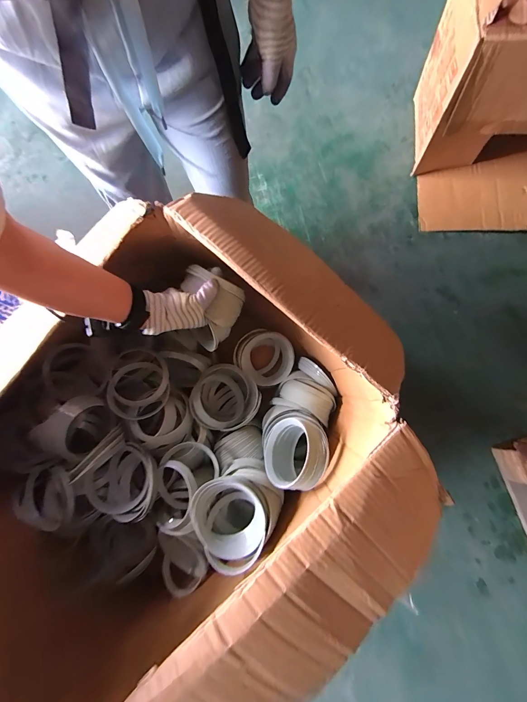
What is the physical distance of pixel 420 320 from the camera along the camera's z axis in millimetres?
1043

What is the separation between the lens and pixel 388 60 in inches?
50.83

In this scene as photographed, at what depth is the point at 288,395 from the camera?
62.8 cm

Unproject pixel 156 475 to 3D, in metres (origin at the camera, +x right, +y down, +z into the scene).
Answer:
(-0.195, 0.227, 0.563)

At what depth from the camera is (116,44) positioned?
1.273 ft

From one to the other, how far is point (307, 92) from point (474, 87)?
28.74 inches

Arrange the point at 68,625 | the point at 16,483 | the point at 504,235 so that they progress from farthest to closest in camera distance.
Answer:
1. the point at 504,235
2. the point at 16,483
3. the point at 68,625

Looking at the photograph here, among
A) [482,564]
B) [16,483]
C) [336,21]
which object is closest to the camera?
[16,483]

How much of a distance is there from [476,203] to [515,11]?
1.563 ft

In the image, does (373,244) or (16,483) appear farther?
(373,244)

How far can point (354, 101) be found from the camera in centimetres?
130.4

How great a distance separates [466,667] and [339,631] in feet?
2.493

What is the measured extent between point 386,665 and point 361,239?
1.288 metres

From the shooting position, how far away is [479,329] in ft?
3.318

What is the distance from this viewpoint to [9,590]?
18.42 inches

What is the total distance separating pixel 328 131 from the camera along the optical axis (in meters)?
1.271

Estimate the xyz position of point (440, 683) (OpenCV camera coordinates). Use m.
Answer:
(0.459, 0.863, 0.798)

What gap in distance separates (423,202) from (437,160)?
0.436 ft

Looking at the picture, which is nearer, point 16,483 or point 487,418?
point 16,483

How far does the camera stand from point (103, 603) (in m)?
0.573

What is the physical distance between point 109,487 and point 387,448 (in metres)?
0.498

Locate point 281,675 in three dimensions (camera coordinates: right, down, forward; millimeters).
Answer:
(22, 397, 376)
